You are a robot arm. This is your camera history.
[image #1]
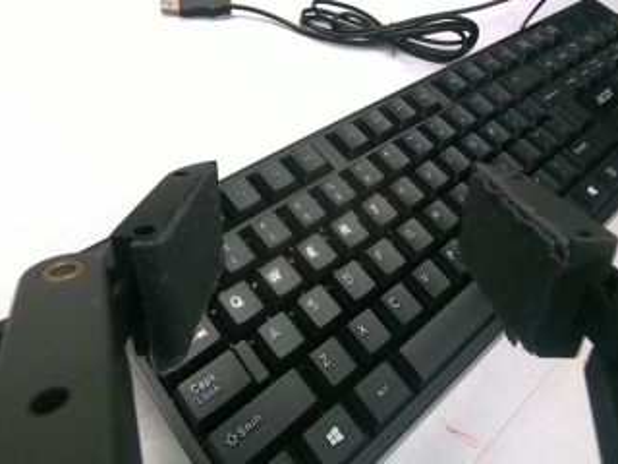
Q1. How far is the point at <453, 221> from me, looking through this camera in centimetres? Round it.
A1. I'd say 19 centimeters.

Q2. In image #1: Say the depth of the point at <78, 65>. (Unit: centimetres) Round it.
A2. That's 24 centimeters.

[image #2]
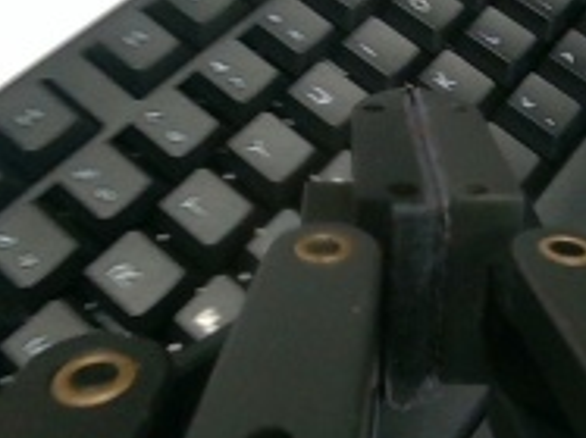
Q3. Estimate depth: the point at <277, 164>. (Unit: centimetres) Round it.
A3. Depth: 14 centimeters.

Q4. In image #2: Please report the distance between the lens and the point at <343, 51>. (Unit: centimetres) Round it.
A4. The point at <343, 51> sits about 16 centimeters away.

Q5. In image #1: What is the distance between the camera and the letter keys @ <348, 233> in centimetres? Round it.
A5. It's about 18 centimeters away.

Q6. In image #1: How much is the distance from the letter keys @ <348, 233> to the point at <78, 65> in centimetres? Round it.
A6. Just about 19 centimeters.

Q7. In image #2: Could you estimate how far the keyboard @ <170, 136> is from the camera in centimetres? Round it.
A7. Around 15 centimeters.

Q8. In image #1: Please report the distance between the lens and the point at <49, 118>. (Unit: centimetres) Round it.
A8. 22 centimeters, roughly.

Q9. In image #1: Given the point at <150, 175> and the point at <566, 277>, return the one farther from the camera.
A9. Looks like the point at <150, 175>.

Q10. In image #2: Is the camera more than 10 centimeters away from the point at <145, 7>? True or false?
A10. True.

